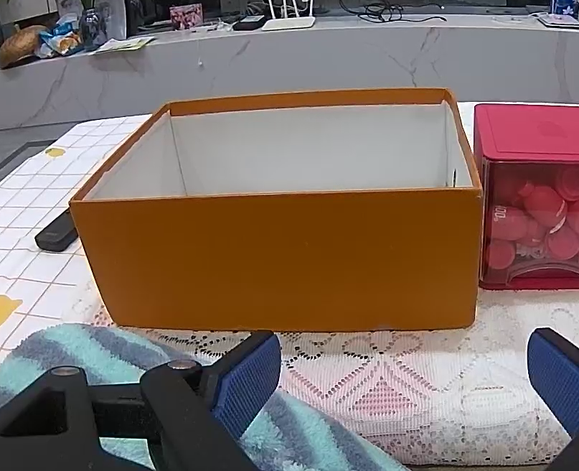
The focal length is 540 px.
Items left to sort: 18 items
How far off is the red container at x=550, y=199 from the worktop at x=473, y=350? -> 4.9 inches
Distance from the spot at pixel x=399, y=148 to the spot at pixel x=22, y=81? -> 88.0 inches
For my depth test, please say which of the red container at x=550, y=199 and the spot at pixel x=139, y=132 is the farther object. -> The spot at pixel x=139, y=132
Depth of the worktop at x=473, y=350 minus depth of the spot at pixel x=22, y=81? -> -72.2 inches
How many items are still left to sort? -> There are 18 items left to sort.
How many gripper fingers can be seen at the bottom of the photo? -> Two fingers
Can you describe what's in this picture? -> An open box stands on a lace-patterned cover between a striped cloth and a tub of round items, with gripper fingers in front and a cluttered ledge behind.
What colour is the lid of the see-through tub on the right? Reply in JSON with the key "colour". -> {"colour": "red"}
